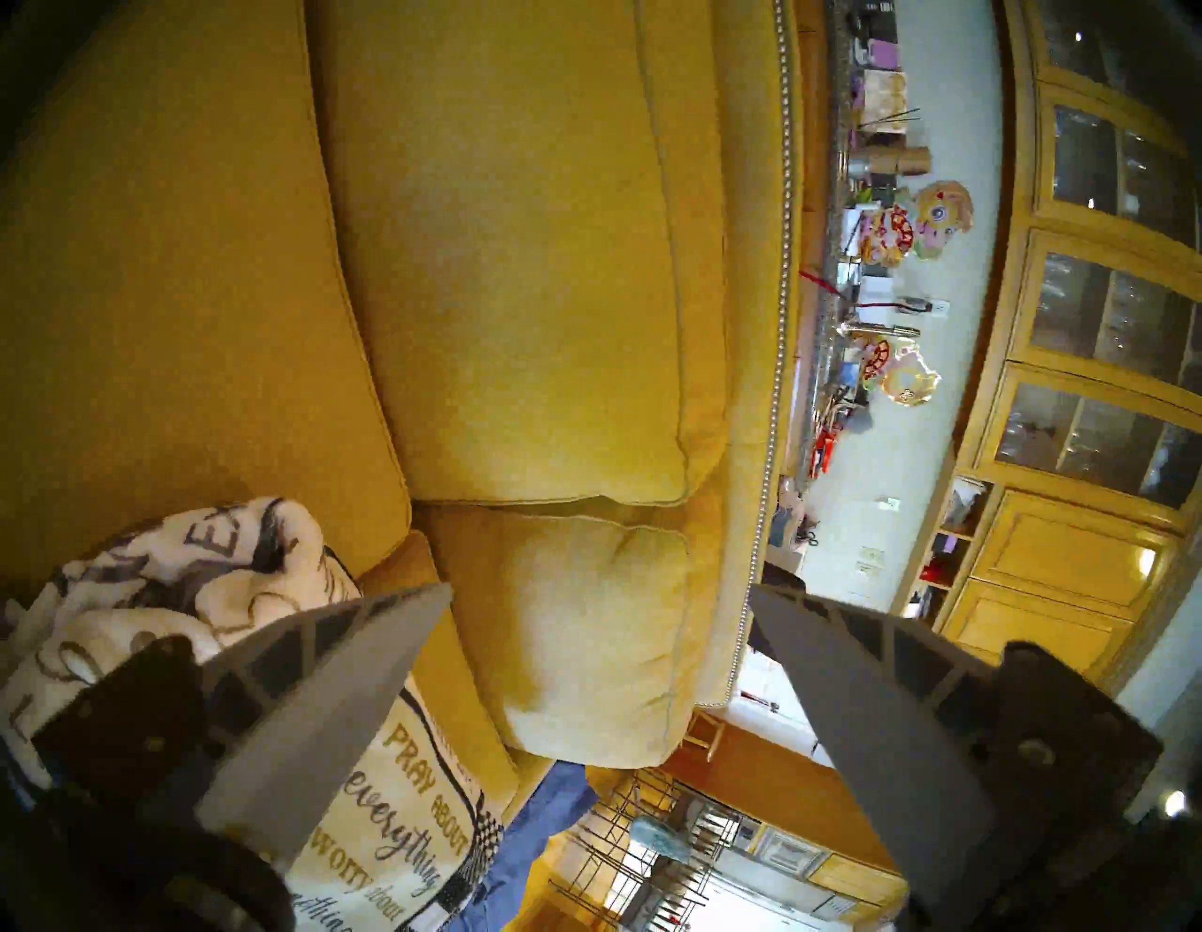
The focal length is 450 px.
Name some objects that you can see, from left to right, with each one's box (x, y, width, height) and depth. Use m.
yellow sofa: [0, 0, 800, 806], 0.372 m
blue cloth: [446, 761, 152, 171], 2.472 m
metal rack: [551, 769, 190, 163], 3.140 m
wooden kitchen cabinet: [807, 854, 99, 52], 2.699 m

